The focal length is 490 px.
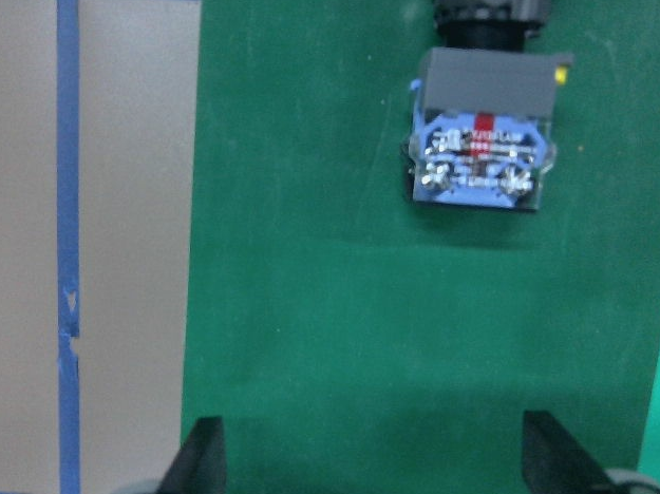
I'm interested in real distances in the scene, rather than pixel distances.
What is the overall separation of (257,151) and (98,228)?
0.099 m

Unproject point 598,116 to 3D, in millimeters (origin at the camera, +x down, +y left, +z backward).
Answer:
(-43, -89, -162)

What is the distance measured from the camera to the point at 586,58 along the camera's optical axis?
160mm

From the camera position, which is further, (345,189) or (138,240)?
(138,240)

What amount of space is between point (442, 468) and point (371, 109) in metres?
0.131

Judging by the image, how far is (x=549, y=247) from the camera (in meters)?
0.168

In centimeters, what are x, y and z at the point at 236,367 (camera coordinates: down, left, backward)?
(4.3, 3.4, -17.6)

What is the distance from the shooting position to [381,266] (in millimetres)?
171

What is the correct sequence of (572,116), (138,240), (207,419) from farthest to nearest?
(138,240)
(572,116)
(207,419)

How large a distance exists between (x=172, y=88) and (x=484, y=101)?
0.134 meters

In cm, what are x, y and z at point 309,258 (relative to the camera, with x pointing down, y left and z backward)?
(0.4, 0.7, -17.2)

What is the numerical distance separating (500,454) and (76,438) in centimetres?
19.2

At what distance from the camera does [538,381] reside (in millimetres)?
173

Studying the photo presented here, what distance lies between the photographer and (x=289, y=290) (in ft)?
0.567

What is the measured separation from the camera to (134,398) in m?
0.231

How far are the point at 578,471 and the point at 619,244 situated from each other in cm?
8.7

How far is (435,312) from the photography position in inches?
6.78

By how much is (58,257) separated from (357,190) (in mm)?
146

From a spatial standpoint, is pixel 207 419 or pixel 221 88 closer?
pixel 207 419

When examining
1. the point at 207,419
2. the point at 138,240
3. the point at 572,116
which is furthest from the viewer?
the point at 138,240

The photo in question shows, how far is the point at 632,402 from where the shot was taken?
0.564ft

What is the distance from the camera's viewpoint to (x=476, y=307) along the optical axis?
171 millimetres
